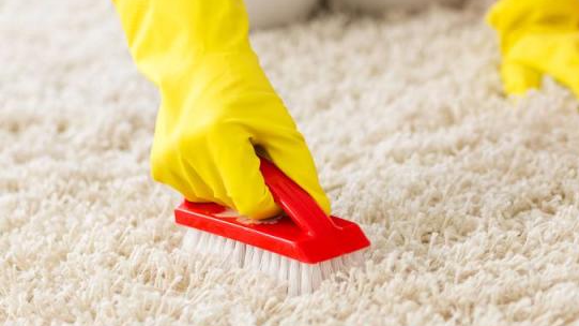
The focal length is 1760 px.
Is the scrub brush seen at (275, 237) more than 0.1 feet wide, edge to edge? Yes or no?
Yes.
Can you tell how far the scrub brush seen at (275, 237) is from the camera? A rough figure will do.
4 feet.
